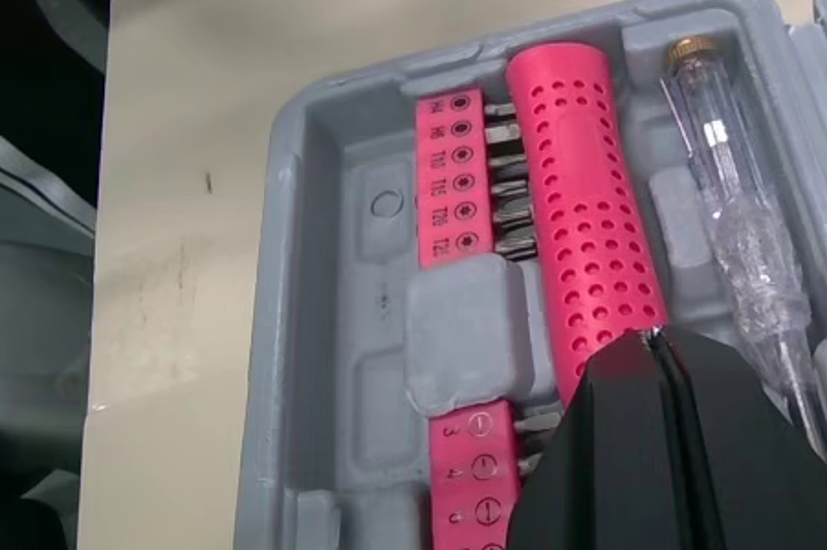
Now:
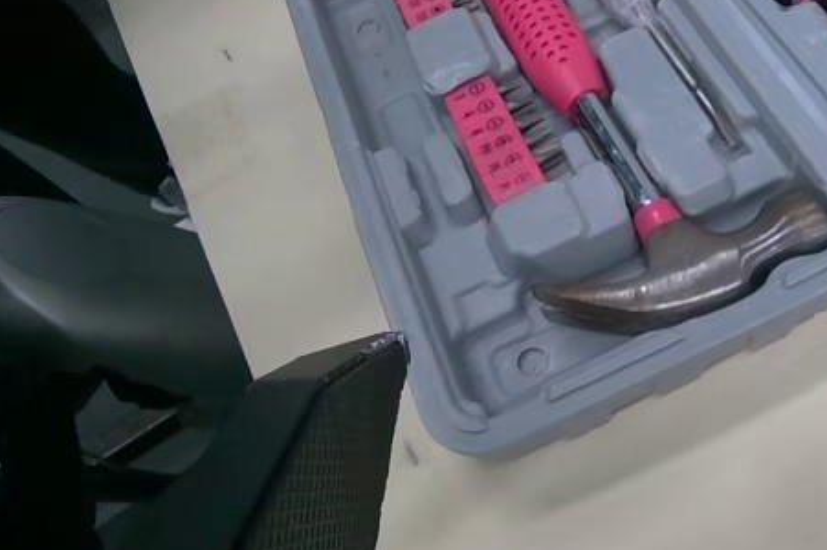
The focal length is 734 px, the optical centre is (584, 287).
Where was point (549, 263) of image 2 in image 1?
out of view
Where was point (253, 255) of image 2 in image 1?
out of view
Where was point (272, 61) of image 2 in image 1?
[246, 224]
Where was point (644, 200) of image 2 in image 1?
out of view
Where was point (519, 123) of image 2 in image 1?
hidden
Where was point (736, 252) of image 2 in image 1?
out of view
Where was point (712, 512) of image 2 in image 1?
out of view
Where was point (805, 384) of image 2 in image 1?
out of view
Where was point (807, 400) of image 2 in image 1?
out of view
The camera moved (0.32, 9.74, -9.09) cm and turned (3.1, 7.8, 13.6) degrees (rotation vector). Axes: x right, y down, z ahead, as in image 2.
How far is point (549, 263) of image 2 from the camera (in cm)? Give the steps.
Same point in image 1: out of view, so can't triangulate
Depth ≈ 19.0 cm
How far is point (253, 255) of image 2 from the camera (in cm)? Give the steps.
Same point in image 1: out of view, so can't triangulate
Depth ≈ 22.1 cm
